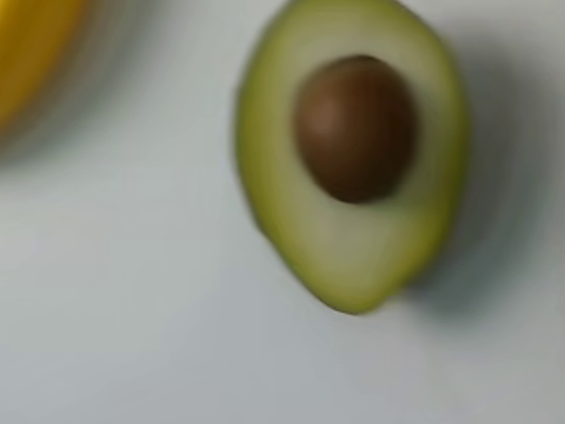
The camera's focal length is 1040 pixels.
Prompt: Say the depth of the spot at pixel (313, 205). (in cm)
Response: 28.2 centimetres or so.

Prompt: What's nearer the camera in this picture, the spot at pixel (186, 132) or the spot at pixel (240, 91)?
Response: Should be the spot at pixel (240, 91).

Prompt: Tell me the distance between the camera and the spot at pixel (392, 207). (in cm)
Response: It's roughly 27.7 centimetres from the lens.

Prompt: camera to the spot at pixel (518, 358) distance pls
(in cm)
Response: Its depth is about 31.0 centimetres.

Prompt: Could you check if the spot at pixel (113, 289) is closer to the camera than 20 centimetres? Reply YES or NO.
Response: NO

Prompt: Can you tell how far the spot at pixel (480, 284) is from the camera? (in cm)
Response: It's about 31.2 centimetres away.

Prompt: Please estimate how far the spot at pixel (186, 132) lies from the spot at pixel (313, 205). (in cm)
Response: About 7.3 centimetres apart.

